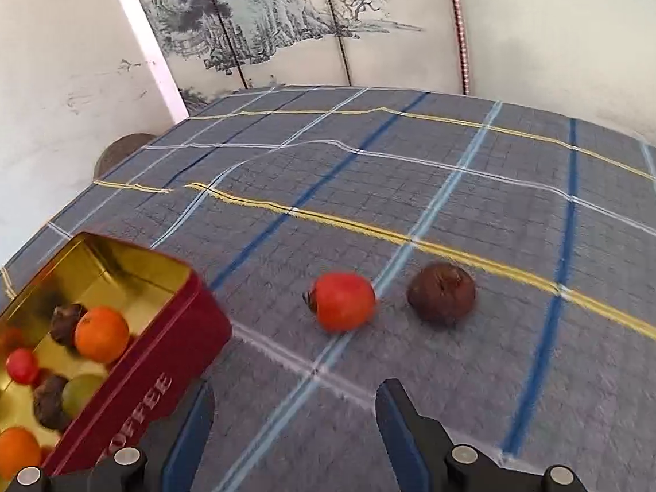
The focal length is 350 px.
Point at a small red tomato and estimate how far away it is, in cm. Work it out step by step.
Position in the image: (342, 300)
Endpoints: (325, 274), (359, 325)
Apparent size = √((359 − 325)² + (325 − 274)²) = 61 px
Physical size ≈ 3.2 cm
Depth = focal length × physical size / apparent size = 350 × 3.2 / 61 = 18.4 cm
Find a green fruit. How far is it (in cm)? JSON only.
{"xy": [81, 388], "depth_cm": 17.3}
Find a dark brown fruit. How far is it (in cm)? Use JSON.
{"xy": [441, 292], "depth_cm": 16.9}
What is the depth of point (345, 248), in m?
0.238
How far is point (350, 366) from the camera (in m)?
0.177
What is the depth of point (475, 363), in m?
0.158
